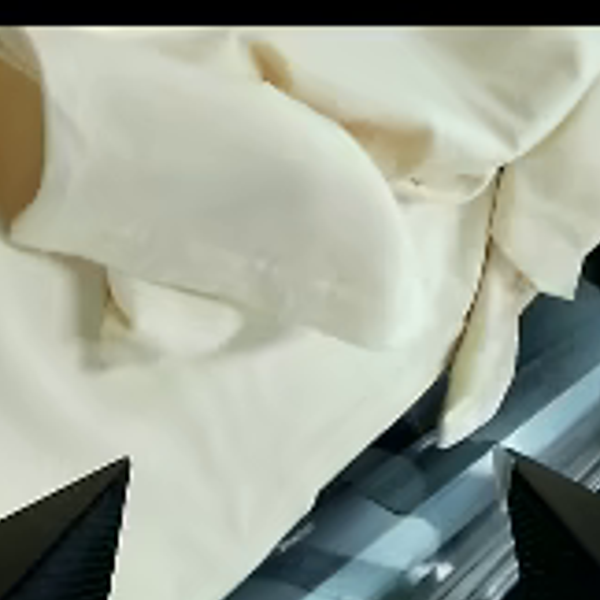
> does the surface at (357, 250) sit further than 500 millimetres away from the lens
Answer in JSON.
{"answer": false}
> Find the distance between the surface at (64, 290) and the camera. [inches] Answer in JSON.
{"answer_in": 11}
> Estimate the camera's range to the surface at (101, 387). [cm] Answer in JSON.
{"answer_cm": 31}
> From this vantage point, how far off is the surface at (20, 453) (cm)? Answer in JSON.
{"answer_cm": 29}
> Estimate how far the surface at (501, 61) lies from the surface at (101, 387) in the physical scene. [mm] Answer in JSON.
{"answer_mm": 228}
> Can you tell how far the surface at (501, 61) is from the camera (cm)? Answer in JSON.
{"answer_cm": 40}
